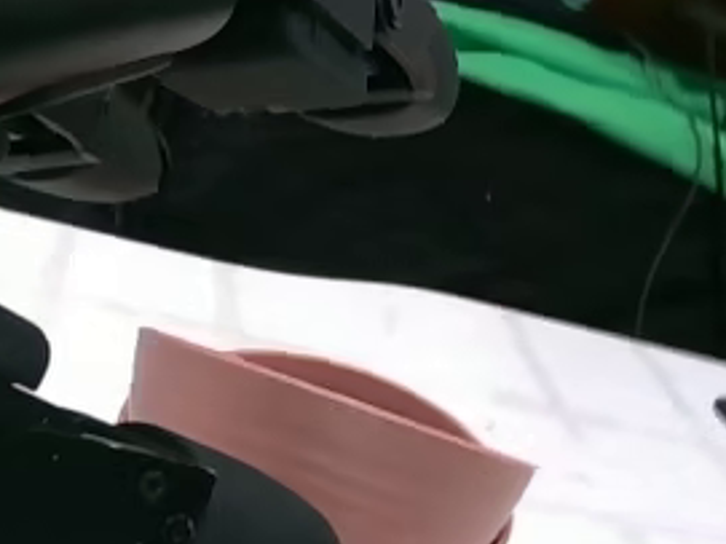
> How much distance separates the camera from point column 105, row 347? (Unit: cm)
46.2
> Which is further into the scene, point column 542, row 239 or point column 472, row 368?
point column 542, row 239
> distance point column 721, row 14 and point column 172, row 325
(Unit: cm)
81.6
